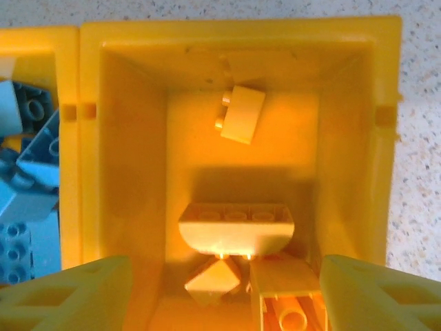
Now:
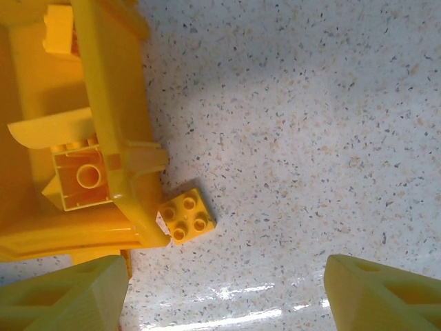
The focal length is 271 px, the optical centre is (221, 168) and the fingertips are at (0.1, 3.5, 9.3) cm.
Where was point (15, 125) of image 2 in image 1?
[188, 225]
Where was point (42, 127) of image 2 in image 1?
[220, 233]
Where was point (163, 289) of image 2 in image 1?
out of view
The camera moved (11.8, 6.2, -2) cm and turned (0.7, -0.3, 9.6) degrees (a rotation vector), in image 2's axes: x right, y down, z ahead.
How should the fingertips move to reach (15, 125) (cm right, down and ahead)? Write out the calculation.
Match in image 1: (188, 225)
Lens distortion: small
With the camera's turn undone = (188, 225) rotated by (-0.7, 0.3, -9.6) degrees = (200, 233)
Disparity in x = 200 - 15 = 185 px
Pixels from centre = 200 - 221 = -21 px
Depth = (focal length × move right - pixels from centre × move ahead) / disparity = (271 × 11.8 - (-21) × (-2)) / 185 = (3197.8 - 42) / 185 = 3155.8 / 185 = 17.1 cm
Right of the camera ≈ -13.2 cm
Down from the camera ≈ -2.8 cm
From the fingertips = (right, down, depth) - fingertips = (-13.2, -2.8, 17.1) - (0.1, 3.5, 9.3) = (-13.3, -6.3, 7.8) cm
Between the fingers? no
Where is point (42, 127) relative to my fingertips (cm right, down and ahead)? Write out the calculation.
Match in image 1: (220, 233)
Lens distortion: small
With the camera's turn undone = (220, 233) rotated by (-0.7, 0.3, -9.6) degrees = (233, 236)
Disparity in x = 233 - 42 = 191 px
Pixels from centre = 233 - 221 = 12 px
Depth = (focal length × move right - pixels from centre × move ahead) / disparity = (271 × 11.8 - 12 × (-2)) / 191 = (3197.8 - (-24)) / 191 = 3221.8 / 191 = 16.9 cm
Right of the camera = (x - centre x) × depth / focal length = (42 - 221) × 16.9 / 271 = -11.2 cm
Down from the camera = (y - centre y) × depth / focal length = (127 - 168) × 16.9 / 271 = -2.6 cm
From the fingertips = (right, down, depth) - fingertips = (-11.2, -2.6, 16.9) - (0.1, 3.5, 9.3) = (-11.3, -6.1, 7.6) cm
Between the fingers? no
